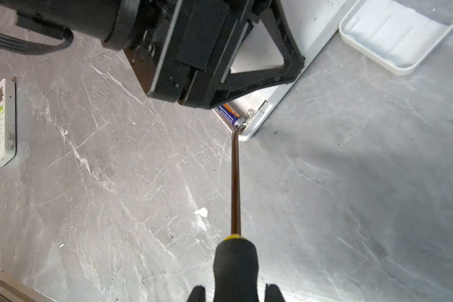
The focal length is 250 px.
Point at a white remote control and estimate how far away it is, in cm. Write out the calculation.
Position in the image: (4, 92)
Edges: (2, 80), (2, 166)
Apparent span = 166 - 80 = 86 px
Real span ~ 14.7 cm
Distance from the camera = focal length * real span / apparent span = 250 * 14.7 / 86 = 42.7 cm
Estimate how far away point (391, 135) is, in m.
0.15
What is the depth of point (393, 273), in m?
0.14
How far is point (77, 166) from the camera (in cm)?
31.1
